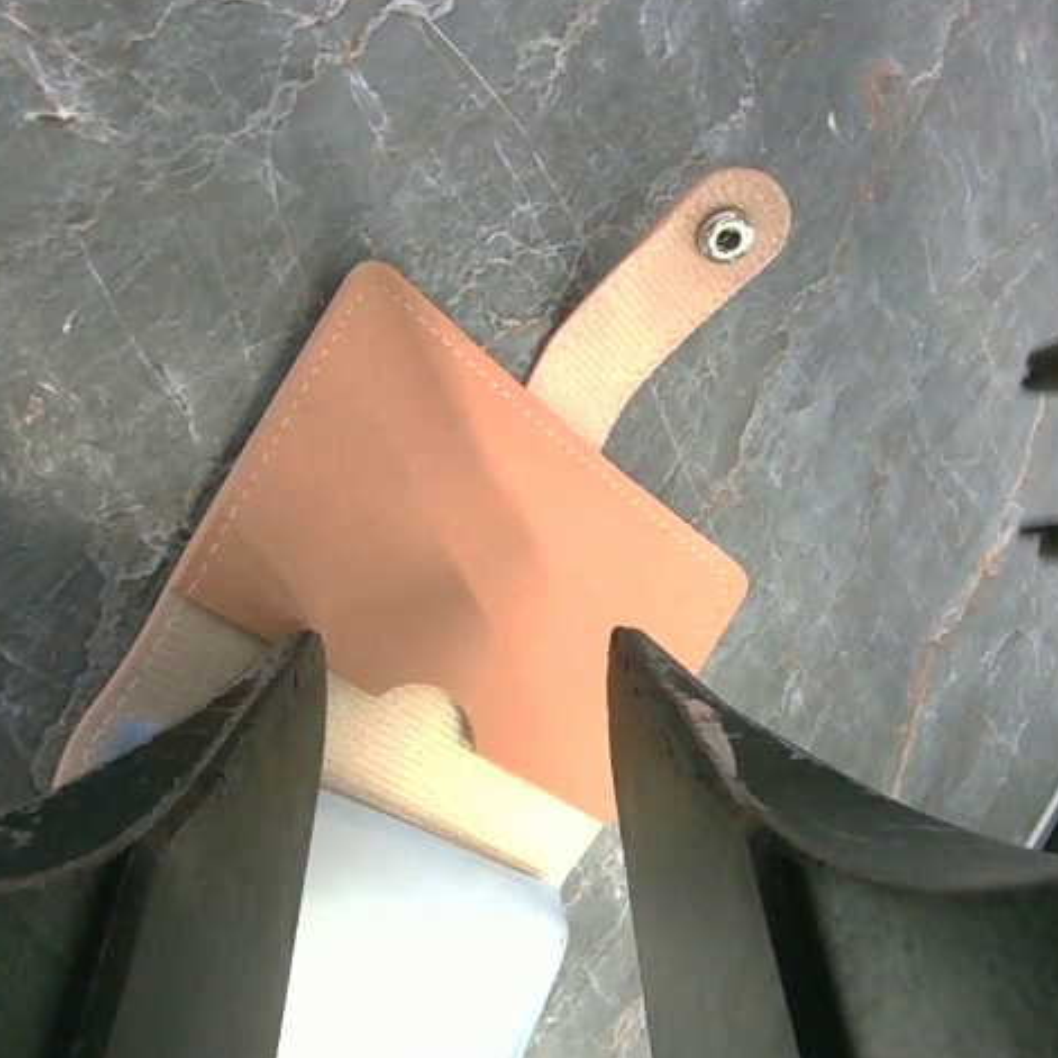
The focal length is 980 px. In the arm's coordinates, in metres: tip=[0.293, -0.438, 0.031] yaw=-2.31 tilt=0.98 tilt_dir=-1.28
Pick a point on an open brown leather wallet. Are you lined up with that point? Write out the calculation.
Open brown leather wallet: pixel (472, 526)
Going straight down, the gripper lands at: (404, 634)
Offset right in the picture ≈ 0.013 m
Offset up in the picture ≈ 0.017 m
Picture right, in the arm's axes = (cos(yaw), sin(yaw)) = (cos(-2.31), sin(-2.31)) = (-0.674, -0.739)
Picture up, in the arm's axes = (-sin(yaw), cos(yaw)) = (0.739, -0.674)
Move = offset right × picture right + offset up × picture up = 0.013 × (-0.674, -0.739) + 0.017 × (0.739, -0.674) = (0.004, -0.021) m
Goal = tip + move = (0.293, -0.438) + (0.004, -0.021) = (0.297, -0.459) m
Distance to move = √(0.004² + (-0.021)²) = 0.021 m
Lined up (within 0.02 m)? 0.021 ≥ 0.02, so no
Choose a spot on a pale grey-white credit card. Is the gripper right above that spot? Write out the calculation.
Pale grey-white credit card: pixel (416, 940)
Going straight down, the gripper lands at: (404, 634)
Offset right in the picture ≈ -0.001 m
Offset up in the picture ≈ -0.052 m
Picture right, in the arm's axes = (cos(yaw), sin(yaw)) = (cos(-2.31), sin(-2.31)) = (-0.674, -0.739)
Picture up, in the arm's axes = (-sin(yaw), cos(yaw)) = (0.739, -0.674)
Move = offset right × picture right + offset up × picture up = -0.001 × (-0.674, -0.739) + (-0.052) × (0.739, -0.674) = (-0.038, 0.036) m
Goal = tip + move = (0.293, -0.438) + (-0.038, 0.036) = (0.255, -0.402) m
Distance to move = √((-0.038)² + 0.036²) = 0.052 m
Lined up (within 0.02 m)? 0.052 ≥ 0.02, so no
